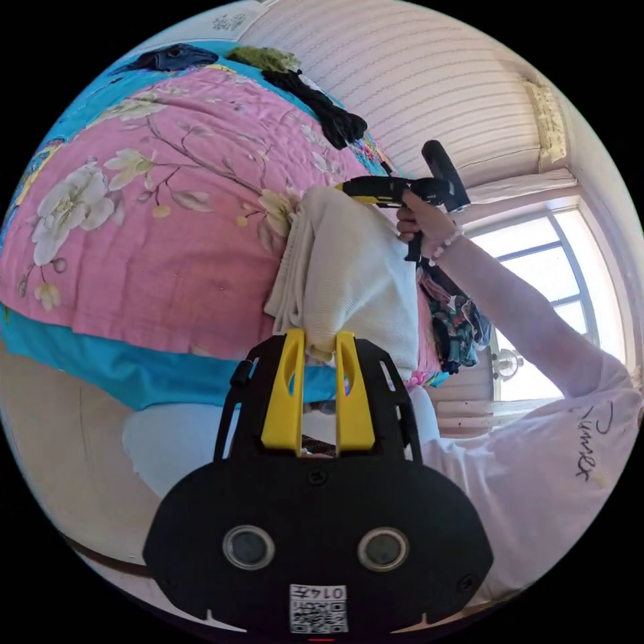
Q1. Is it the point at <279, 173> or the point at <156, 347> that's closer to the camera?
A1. point at <156, 347>

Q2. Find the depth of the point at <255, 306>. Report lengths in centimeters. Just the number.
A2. 22.1

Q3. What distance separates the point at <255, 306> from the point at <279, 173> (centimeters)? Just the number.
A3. 25.7

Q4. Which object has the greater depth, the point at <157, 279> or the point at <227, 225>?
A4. point at <227, 225>

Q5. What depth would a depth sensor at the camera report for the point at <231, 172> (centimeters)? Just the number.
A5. 19.5

